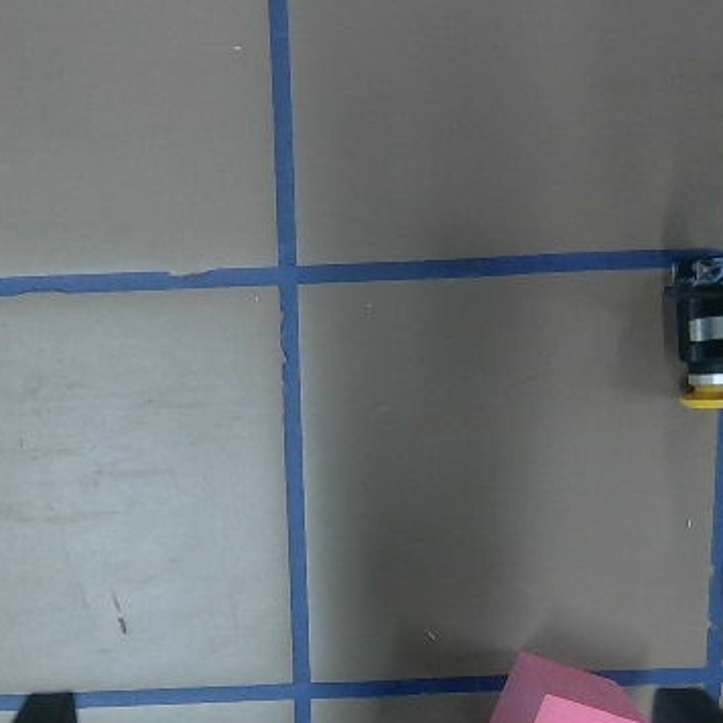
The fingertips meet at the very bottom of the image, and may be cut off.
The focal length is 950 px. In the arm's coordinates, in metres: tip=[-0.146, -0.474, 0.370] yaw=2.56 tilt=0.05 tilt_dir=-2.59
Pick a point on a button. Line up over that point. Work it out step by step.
Button: pixel (719, 378)
Where the gripper would land: (319, 439)
Offset right in the image: about 0.206 m
Offset up in the image: about 0.030 m
Image right, in the arm's axes = (cos(yaw), sin(yaw)) = (cos(2.56), sin(2.56)) = (-0.836, 0.549)
Image up, in the arm's axes = (-sin(yaw), cos(yaw)) = (-0.549, -0.836)
Move = offset right * image right + offset up * image up = 0.206 * (-0.836, 0.549) + 0.030 * (-0.549, -0.836) = (-0.189, 0.088) m
Goal = tip + move = (-0.146, -0.474) + (-0.189, 0.088) = (-0.335, -0.386) m
Distance to move = sqrt((-0.189)^2 + 0.088^2) = 0.208 m
Lined up to begin with (within 0.02 m)? 0.208 >= 0.02, so no
